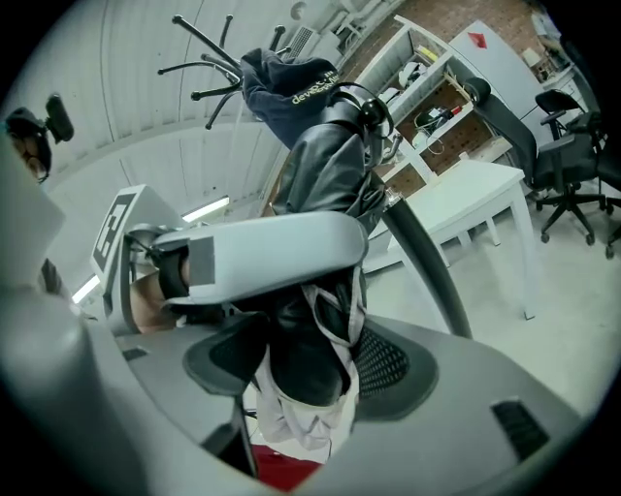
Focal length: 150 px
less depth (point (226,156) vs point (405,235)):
point (405,235)
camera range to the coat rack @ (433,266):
19cm
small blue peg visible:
nope
